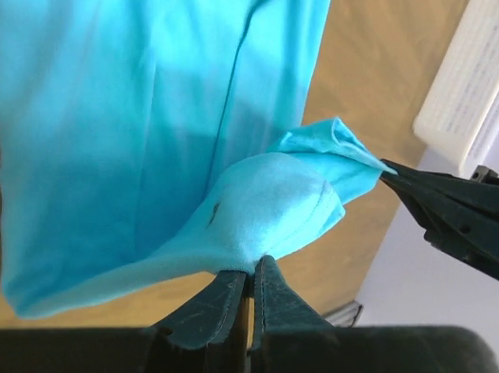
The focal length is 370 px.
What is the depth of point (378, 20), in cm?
39.2
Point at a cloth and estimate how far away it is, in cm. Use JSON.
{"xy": [144, 99], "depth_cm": 21.2}
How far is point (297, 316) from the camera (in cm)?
8.3
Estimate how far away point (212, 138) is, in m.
0.266
